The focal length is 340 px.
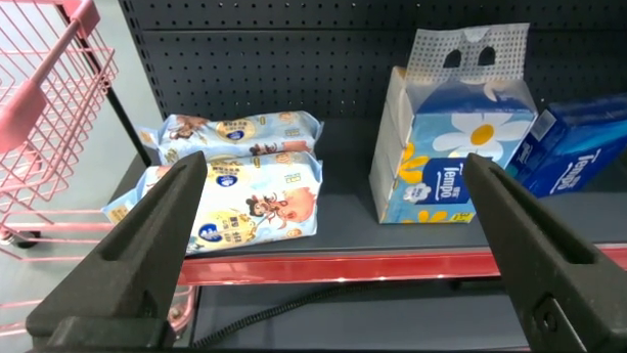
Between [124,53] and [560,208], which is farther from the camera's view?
[124,53]

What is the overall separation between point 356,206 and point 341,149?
0.122m

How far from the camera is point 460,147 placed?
1.246 ft

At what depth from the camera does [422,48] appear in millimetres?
346

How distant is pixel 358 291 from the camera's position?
0.815 m

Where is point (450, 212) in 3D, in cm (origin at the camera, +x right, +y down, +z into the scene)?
(19.2, 5.0, 47.1)

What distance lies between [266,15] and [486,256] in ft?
1.540

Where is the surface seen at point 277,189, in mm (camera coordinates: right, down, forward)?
(-41, 15, 392)

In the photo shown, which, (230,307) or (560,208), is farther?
(230,307)

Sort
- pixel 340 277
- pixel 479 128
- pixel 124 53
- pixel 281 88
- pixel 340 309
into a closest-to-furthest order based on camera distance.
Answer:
pixel 479 128 → pixel 340 277 → pixel 281 88 → pixel 340 309 → pixel 124 53

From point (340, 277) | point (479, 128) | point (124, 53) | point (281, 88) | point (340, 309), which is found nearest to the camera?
point (479, 128)

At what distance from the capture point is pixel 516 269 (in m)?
0.098

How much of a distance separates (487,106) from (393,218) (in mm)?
192

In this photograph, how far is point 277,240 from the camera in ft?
1.501

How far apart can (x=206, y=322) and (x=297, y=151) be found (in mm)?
542

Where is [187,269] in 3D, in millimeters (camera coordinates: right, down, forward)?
(-163, 121, 437)

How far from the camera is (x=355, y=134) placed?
24.10 inches

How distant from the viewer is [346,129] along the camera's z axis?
61.9 centimetres

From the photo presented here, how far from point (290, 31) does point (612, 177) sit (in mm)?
591

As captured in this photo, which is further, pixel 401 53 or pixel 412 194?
pixel 401 53

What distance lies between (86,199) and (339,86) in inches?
37.60

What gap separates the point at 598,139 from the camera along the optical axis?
44.2 centimetres

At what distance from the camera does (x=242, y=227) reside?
41.2cm
